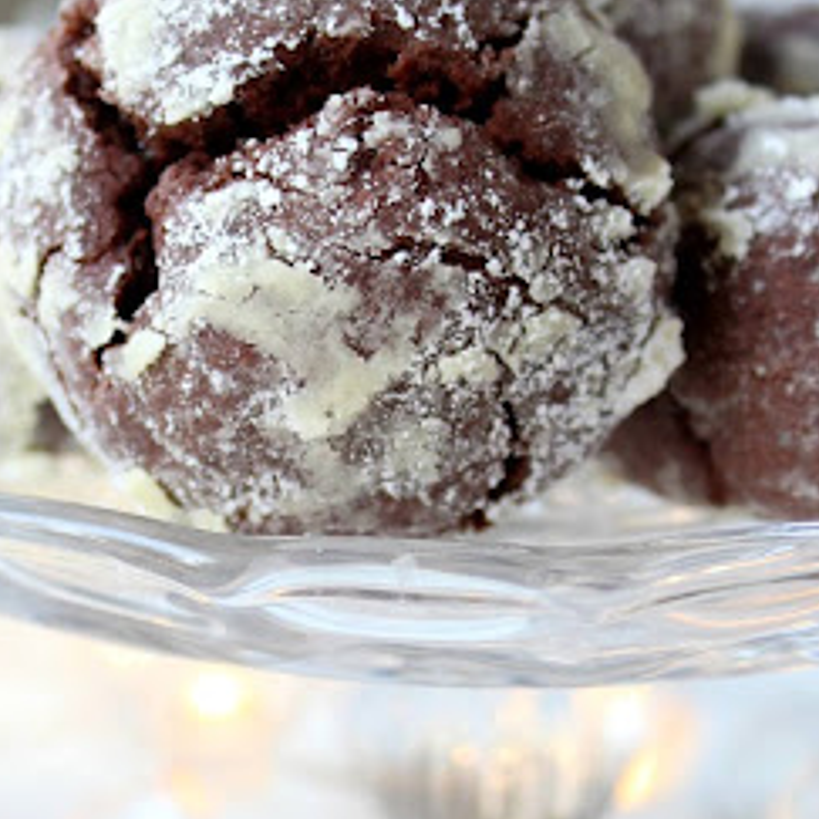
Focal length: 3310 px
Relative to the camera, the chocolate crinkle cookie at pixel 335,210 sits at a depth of 0.228 meters.
